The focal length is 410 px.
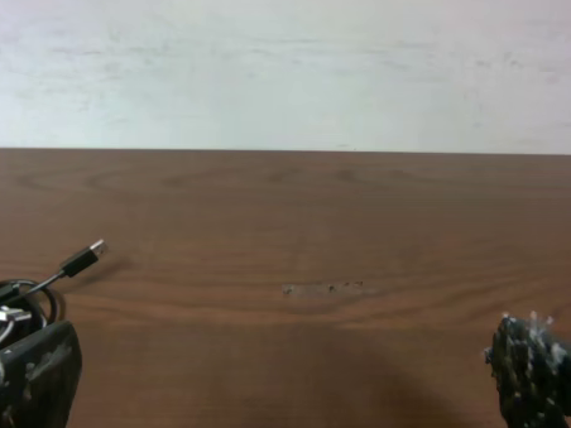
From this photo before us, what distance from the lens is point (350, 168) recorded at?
560 mm

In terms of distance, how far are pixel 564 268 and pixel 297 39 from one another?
0.397 metres

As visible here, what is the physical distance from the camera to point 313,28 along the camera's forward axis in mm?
525

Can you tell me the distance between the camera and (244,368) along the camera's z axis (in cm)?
28.7

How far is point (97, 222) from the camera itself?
1.447ft

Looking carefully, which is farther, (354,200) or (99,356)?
(354,200)

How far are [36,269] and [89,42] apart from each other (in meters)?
0.320

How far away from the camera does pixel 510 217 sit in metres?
0.460

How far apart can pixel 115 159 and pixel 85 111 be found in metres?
0.083

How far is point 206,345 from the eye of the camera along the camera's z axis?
304mm

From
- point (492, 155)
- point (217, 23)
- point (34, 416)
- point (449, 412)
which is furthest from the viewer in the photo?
point (492, 155)

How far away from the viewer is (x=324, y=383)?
0.911 feet

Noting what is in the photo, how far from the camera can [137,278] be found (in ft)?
1.198

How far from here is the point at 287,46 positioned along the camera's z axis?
0.535 metres

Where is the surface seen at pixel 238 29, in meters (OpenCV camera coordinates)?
(-0.061, -0.236, 0.525)

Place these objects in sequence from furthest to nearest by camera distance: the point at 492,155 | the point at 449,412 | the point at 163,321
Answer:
the point at 492,155
the point at 163,321
the point at 449,412

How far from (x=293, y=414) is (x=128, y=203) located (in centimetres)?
32.0

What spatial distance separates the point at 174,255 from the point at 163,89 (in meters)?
0.278

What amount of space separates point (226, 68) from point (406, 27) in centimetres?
23.8

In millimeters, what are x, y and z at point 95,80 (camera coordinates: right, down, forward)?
(-261, -184, 557)

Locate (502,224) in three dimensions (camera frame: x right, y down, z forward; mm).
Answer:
(235, 11, 447)

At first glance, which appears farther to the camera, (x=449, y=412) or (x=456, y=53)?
(x=456, y=53)

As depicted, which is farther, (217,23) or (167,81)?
(167,81)
